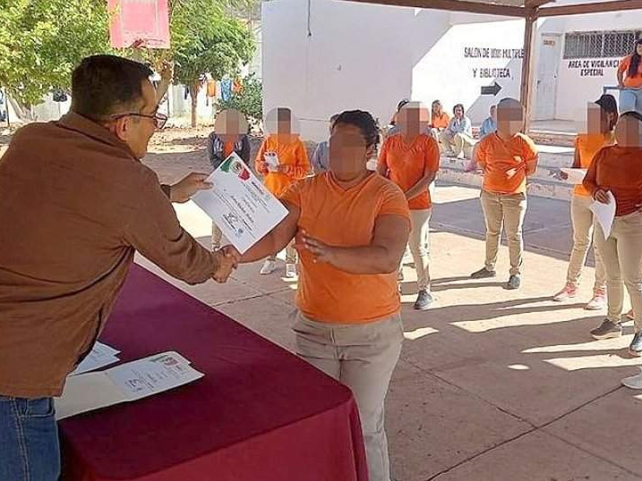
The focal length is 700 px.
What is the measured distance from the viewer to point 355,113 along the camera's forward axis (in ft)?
8.74

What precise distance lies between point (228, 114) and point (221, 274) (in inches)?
151

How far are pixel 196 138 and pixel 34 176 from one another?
20.2 metres

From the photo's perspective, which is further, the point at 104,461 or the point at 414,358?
the point at 414,358

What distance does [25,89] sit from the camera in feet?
35.3

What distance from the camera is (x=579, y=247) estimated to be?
562 centimetres

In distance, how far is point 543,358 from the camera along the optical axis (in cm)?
469

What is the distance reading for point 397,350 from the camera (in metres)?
2.74

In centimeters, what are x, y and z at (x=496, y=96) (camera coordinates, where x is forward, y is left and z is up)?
(1625, -404, 333)

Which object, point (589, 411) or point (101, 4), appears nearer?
point (589, 411)

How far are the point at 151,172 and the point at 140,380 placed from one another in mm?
781

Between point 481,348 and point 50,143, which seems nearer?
point 50,143

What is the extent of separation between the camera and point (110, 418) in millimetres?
1936

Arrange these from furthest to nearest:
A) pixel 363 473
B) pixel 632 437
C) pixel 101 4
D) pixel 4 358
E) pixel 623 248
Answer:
pixel 101 4, pixel 623 248, pixel 632 437, pixel 363 473, pixel 4 358

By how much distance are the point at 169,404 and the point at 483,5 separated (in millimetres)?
6225

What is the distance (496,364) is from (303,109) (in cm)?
1378

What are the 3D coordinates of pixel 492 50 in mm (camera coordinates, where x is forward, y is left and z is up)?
(16057, -3891, 4331)

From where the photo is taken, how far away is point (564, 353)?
4.77 meters

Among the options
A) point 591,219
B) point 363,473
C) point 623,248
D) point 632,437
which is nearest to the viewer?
point 363,473

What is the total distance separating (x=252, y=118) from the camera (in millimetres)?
20362

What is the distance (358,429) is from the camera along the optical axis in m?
2.13

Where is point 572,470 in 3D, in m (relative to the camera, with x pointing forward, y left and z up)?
(3.31, -1.18, -1.08)

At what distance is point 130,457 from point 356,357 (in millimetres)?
1095
